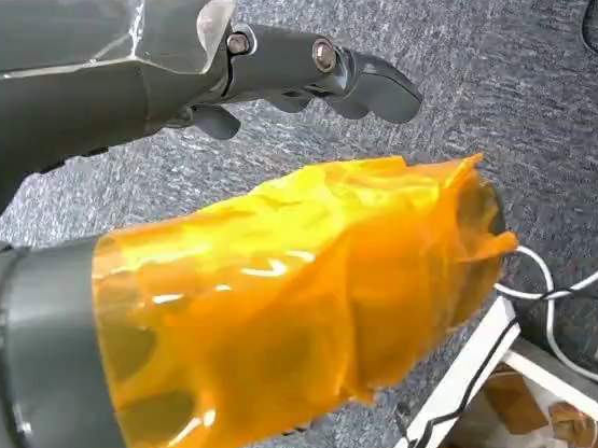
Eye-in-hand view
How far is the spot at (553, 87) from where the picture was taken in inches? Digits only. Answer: 23.7
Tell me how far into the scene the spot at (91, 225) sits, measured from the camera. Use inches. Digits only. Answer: 35.7
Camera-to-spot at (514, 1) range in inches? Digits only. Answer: 24.4
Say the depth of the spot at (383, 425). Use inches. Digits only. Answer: 27.7
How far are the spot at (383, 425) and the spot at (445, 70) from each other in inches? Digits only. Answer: 21.1
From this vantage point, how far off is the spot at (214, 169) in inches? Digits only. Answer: 31.8
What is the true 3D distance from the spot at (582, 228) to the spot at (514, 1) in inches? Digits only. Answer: 12.5
